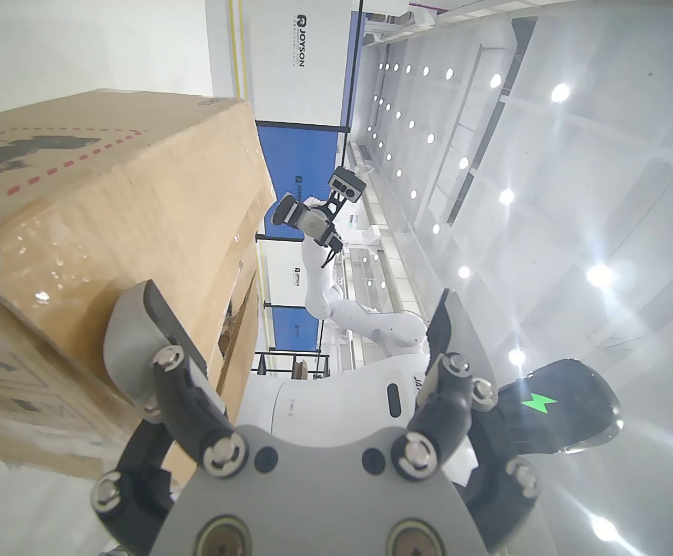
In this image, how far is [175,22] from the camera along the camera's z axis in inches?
14.52

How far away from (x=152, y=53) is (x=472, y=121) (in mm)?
6652

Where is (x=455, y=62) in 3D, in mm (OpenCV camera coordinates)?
(2965, -4892, 5267)

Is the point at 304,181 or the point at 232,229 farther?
the point at 304,181

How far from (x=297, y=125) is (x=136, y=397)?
3021mm

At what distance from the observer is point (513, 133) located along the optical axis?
4384mm

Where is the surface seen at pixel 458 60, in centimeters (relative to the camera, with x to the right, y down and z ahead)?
(300.2, -488.5, 519.6)

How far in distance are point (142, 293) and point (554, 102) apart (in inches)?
234.54

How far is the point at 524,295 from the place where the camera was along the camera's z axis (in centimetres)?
426.2

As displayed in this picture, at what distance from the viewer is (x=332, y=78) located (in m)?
2.294

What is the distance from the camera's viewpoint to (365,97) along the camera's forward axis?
23.188 feet

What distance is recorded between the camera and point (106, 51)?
251mm

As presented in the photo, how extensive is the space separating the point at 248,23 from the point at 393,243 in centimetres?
610.5

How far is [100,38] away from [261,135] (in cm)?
280.2

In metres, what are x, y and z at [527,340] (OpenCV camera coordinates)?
(3.535, 0.999, 4.173)

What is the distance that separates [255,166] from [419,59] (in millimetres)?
8620

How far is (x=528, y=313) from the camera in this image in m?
4.195

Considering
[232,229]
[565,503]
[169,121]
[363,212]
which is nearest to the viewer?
[169,121]

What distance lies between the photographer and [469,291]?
5.355 meters

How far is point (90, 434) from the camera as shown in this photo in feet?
0.325

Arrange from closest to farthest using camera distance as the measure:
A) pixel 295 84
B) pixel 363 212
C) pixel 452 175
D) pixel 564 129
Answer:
pixel 295 84 < pixel 564 129 < pixel 452 175 < pixel 363 212

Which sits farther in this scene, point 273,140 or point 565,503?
point 565,503

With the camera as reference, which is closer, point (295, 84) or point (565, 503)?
point (295, 84)
